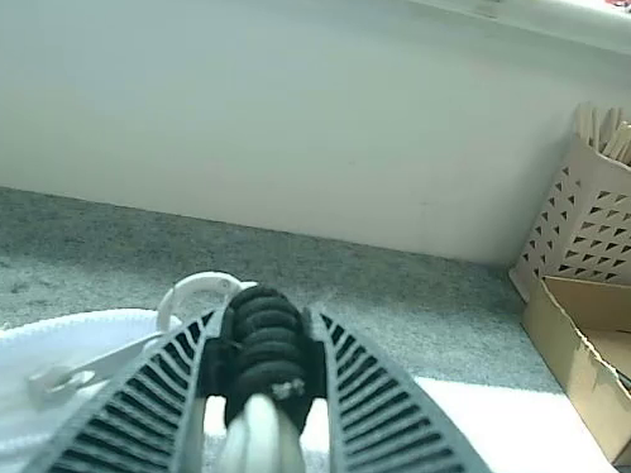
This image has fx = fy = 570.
The perforated basket located at (591,230) — depth?
=> 50.8 cm
What's the depth to the surface at (458,343)?
=> 47.3 cm
Which of the surface at (29,216) and the surface at (422,449) is at the front, depth-wise?
=> the surface at (422,449)
At what distance from the camera does the surface at (429,306) appear?
=> 50.7 cm
camera to the surface at (92,181) distance pls
=> 51.3 cm
If I'm looking through this camera, how far away is the surface at (123,168)?
=> 50.9 cm
From the perforated basket located at (591,230), how far is the surface at (422,449)?
=> 47.9 cm
Please report the distance between the lens and the surface at (330,271).
=> 51.8 cm
